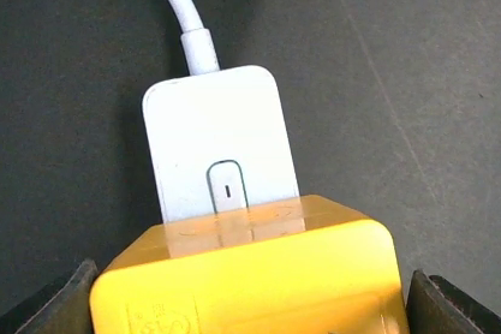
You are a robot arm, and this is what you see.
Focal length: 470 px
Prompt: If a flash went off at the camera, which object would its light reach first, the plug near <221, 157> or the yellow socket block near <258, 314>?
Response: the yellow socket block

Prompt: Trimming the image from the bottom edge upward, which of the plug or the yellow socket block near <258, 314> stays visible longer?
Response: the plug

